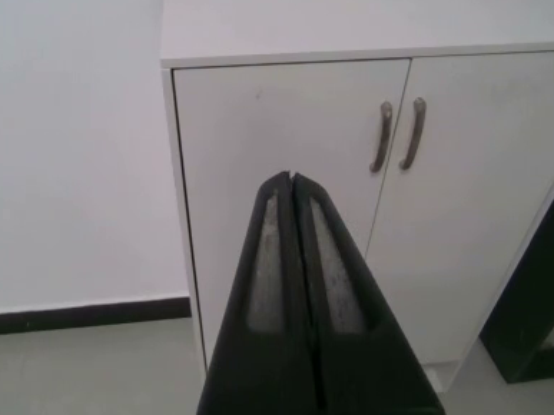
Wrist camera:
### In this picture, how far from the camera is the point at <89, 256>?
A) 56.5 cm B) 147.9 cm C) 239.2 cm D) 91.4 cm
D

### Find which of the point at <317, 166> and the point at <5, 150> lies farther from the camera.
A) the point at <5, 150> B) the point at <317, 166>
A

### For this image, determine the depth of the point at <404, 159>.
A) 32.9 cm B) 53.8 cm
B

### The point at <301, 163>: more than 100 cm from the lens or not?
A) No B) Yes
A

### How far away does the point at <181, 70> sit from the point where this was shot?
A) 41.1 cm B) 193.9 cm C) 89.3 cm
A

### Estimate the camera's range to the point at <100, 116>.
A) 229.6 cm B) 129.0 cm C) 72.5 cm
C

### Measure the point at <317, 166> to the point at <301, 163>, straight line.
1.9 cm

